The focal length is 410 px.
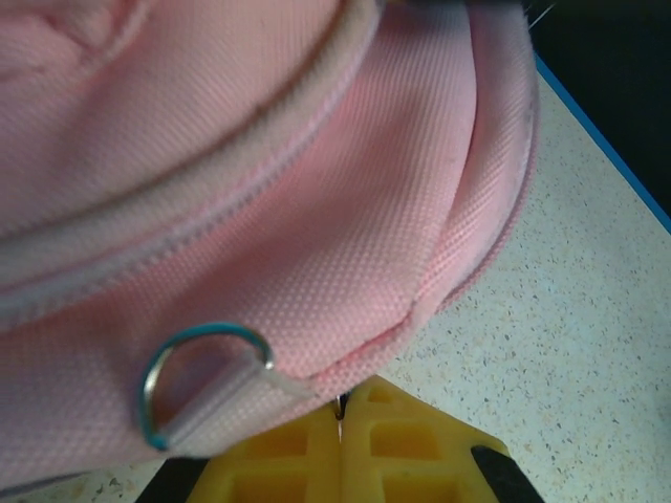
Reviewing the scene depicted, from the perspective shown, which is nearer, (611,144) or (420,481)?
(420,481)

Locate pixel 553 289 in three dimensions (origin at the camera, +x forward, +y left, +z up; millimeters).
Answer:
(294, -158, -28)

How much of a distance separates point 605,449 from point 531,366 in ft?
0.230

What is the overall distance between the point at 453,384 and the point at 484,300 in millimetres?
64

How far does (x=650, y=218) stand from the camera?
1.487 feet

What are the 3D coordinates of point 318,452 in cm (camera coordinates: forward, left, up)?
(6.1, 0.3, -3.0)

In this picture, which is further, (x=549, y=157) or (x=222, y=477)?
(x=549, y=157)

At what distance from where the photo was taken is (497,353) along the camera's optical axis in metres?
0.237

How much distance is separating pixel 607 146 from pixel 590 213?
17.3cm

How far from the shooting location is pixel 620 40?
1.517 ft

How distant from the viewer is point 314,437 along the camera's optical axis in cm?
6.6

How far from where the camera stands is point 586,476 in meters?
0.231

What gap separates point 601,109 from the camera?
1.644 ft

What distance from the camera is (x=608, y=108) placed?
0.496 metres

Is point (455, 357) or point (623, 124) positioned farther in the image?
point (623, 124)

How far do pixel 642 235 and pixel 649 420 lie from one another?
0.216 meters

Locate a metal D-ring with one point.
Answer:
(200, 362)

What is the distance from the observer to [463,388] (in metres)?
0.214
